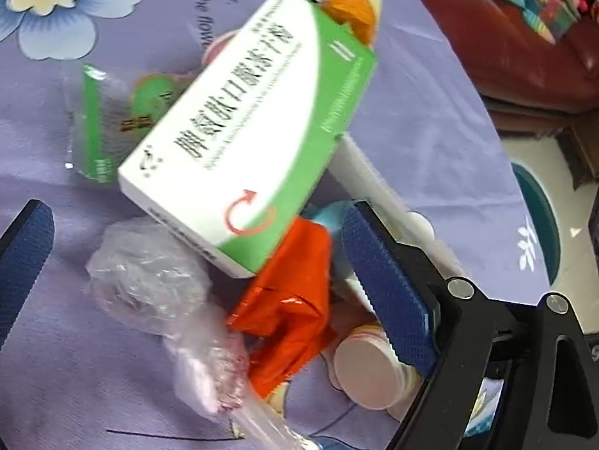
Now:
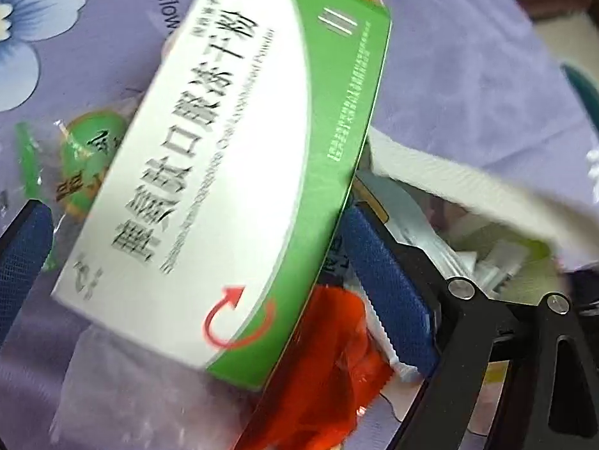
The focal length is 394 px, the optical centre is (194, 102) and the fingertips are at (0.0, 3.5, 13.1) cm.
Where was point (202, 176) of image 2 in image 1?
[243, 114]
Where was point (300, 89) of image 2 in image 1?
[311, 83]
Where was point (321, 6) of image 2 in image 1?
[333, 39]
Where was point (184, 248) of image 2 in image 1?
[223, 156]
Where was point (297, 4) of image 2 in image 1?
[319, 33]
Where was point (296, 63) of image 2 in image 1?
[312, 67]
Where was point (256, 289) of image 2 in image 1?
[263, 197]
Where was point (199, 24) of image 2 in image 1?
[256, 25]
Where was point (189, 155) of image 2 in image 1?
[237, 100]
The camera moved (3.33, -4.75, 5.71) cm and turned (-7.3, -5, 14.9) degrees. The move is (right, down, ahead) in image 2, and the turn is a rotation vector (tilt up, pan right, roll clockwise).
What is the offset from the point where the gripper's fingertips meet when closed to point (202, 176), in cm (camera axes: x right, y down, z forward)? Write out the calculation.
Match in image 1: (243, 114)
Lens distortion: small
With the camera's turn undone = (243, 114) rotated by (7.3, 5, -14.9) degrees = (273, 46)
Parallax in y = 46 − 176 = -130 px
Pixels from centre = 46 − 102 = -56 px
Depth = (focal length × move down − pixels from centre × move ahead) ÷ parallax = (394 × (-4.75) − (-56) × 5.71) ÷ (-130) = (-1871.5 − (-319.76)) ÷ (-130) = -1551.74 ÷ (-130) = 11.9 cm
Right of the camera = (x − centre x) × depth ÷ focal length = (202 − 194) × 11.9 ÷ 394 = 0.2 cm
Down from the camera = (y − centre y) × depth ÷ focal length = (176 − 102) × 11.9 ÷ 394 = 2.2 cm
Offset = (right, down, depth) − fingertips = (0.2, 2.2, 11.9) − (0.0, 3.5, 13.1) = (0.2, -1.3, -1.2) cm
Between the fingers? maybe
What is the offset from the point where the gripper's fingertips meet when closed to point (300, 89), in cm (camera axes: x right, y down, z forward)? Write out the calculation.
Match in image 1: (311, 83)
Lens distortion: small
With the camera's turn undone = (311, 83) rotated by (7.3, 5, -14.9) degrees = (336, -4)
Parallax in y = -4 − 89 = -93 px
Pixels from centre = -4 − 102 = -106 px
Depth = (focal length × move down − pixels from centre × move ahead) ÷ parallax = (394 × (-4.75) − (-106) × 5.71) ÷ (-93) = (-1871.5 − (-605.26)) ÷ (-93) = -1266.24 ÷ (-93) = 13.6 cm
Right of the camera = (x − centre x) × depth ÷ focal length = (300 − 194) × 13.6 ÷ 394 = 3.7 cm
Down from the camera = (y − centre y) × depth ÷ focal length = (89 − 102) × 13.6 ÷ 394 = -0.4 cm
Offset = (right, down, depth) − fingertips = (3.7, -0.4, 13.6) − (0.0, 3.5, 13.1) = (3.7, -3.9, 0.5) cm
Between the fingers? no
